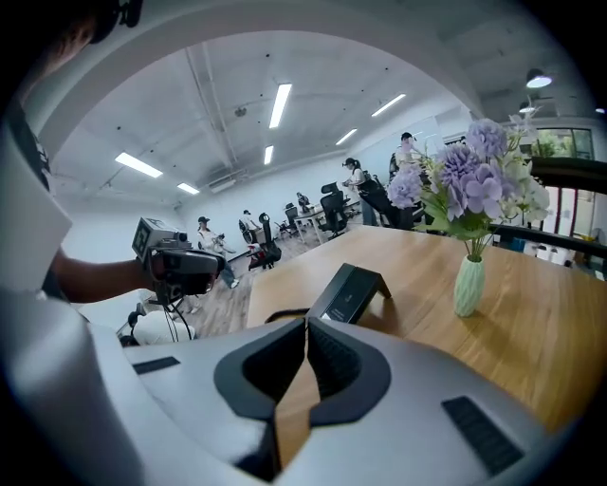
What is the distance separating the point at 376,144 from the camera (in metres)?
4.19

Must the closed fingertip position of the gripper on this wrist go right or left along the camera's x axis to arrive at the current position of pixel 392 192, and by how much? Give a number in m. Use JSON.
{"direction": "right", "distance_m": 0.107}

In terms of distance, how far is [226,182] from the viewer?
428.9 centimetres

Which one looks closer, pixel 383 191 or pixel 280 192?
pixel 383 191

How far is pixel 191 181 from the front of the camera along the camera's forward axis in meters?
3.63

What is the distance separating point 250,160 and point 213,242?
3397 millimetres

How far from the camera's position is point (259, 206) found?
4.84m

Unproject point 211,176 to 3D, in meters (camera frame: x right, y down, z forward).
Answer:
(-3.083, -2.294, 3.945)

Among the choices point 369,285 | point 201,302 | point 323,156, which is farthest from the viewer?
point 323,156

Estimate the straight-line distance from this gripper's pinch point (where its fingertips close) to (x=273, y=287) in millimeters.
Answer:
553

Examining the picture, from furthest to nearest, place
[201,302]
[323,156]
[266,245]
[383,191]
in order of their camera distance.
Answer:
[323,156]
[201,302]
[266,245]
[383,191]

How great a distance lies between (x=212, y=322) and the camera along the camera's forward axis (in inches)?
72.99

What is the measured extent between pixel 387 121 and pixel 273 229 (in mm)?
5484

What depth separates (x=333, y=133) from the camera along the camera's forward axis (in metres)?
4.30

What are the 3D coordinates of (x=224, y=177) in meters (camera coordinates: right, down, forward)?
(-2.695, -2.245, 4.107)

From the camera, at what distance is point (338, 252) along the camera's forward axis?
0.70 m

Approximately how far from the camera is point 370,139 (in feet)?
13.99

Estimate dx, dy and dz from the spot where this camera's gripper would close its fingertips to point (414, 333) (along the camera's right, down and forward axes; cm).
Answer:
(22.0, 11.8, 10.7)

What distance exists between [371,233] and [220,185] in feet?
16.97

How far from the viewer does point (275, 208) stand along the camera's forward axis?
496.8 centimetres

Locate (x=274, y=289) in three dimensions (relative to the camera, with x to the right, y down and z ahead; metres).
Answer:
(-0.138, 0.190, 0.608)

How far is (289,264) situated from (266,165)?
515.4cm

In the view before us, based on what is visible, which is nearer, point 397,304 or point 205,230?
point 397,304

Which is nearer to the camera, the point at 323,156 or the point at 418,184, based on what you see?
the point at 418,184

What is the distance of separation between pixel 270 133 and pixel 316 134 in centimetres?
165.3

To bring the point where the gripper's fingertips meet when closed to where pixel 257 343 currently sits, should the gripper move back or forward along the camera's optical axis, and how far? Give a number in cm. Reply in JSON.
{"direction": "back", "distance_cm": 4.2}

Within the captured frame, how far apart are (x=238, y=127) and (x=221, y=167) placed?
1598mm
